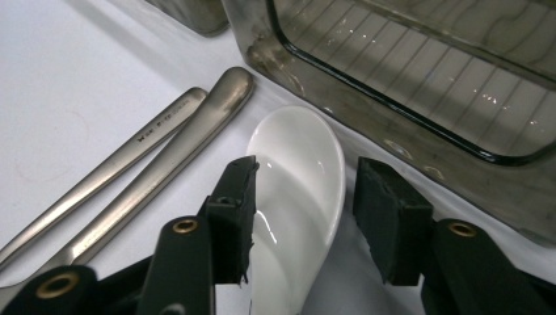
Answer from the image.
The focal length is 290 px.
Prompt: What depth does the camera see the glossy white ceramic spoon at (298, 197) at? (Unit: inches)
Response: Roughly 4 in.

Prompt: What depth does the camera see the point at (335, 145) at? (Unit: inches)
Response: Roughly 3 in.

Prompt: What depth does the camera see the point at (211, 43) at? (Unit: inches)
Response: Roughly 6 in.

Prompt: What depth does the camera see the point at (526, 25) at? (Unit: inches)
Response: Roughly 5 in.

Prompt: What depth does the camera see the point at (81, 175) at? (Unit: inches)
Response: Roughly 5 in.

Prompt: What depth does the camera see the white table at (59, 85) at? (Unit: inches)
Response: Roughly 6 in.

